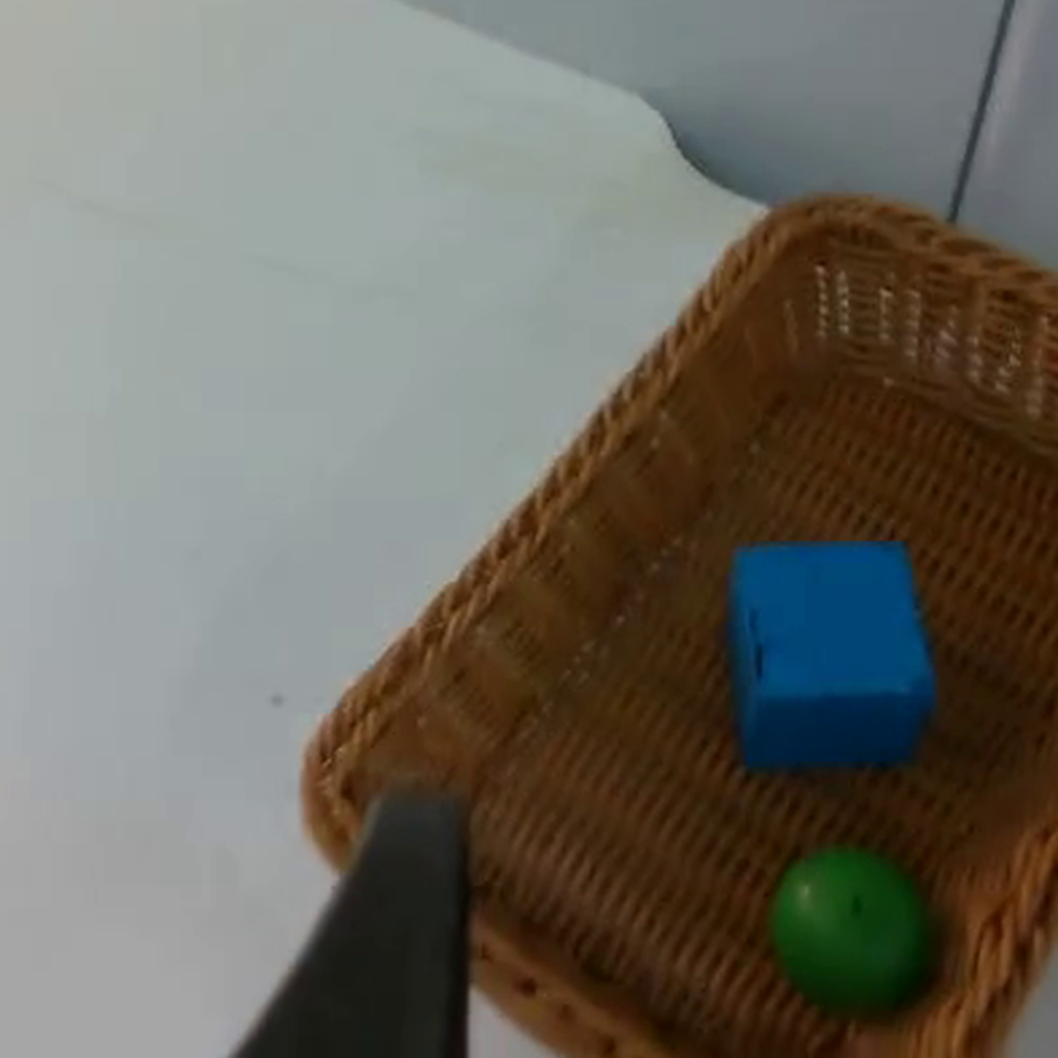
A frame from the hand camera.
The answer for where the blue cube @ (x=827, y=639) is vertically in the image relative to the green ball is up.
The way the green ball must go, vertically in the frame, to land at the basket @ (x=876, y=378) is up.
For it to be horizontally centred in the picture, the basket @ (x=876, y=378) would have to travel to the left.
